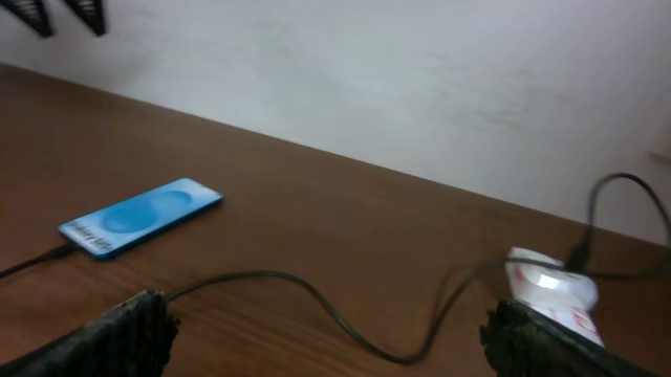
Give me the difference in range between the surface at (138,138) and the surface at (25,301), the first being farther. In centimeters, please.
29.1 cm
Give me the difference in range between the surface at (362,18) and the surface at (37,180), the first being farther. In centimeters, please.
13.3 cm
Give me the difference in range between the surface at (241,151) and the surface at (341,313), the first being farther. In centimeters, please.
27.0 cm
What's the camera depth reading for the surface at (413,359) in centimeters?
28.8 cm
